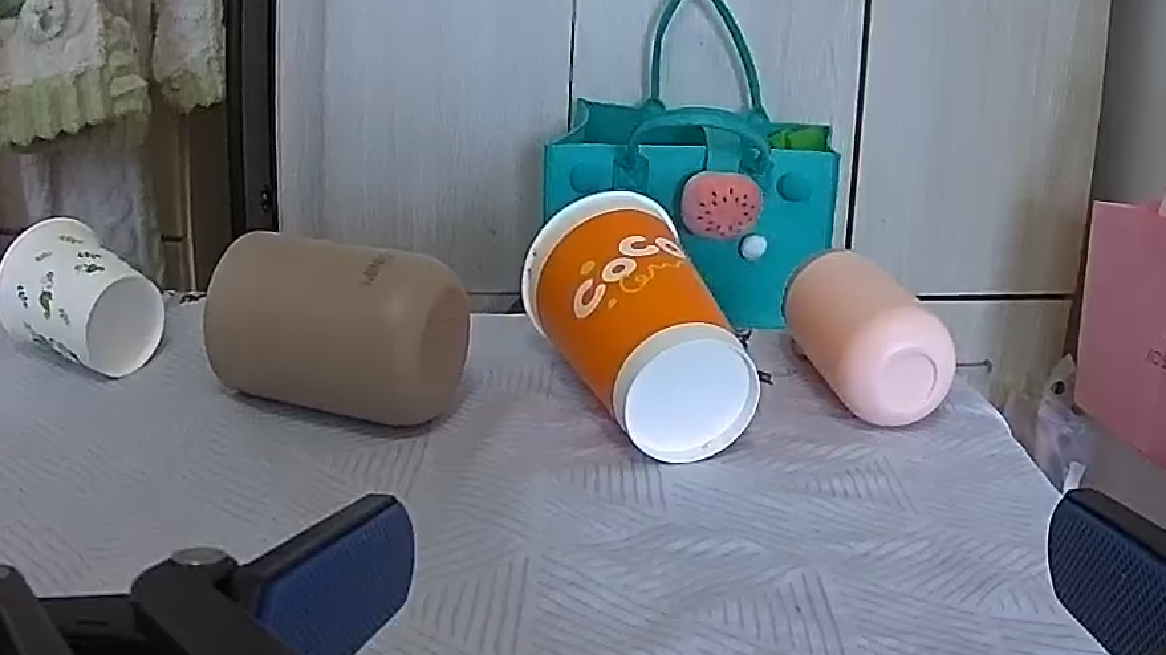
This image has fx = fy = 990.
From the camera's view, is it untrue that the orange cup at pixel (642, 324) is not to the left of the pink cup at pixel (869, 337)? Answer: yes
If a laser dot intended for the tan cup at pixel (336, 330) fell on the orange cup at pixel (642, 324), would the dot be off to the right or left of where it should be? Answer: right
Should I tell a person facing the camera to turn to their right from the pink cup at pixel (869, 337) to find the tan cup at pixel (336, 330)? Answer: yes
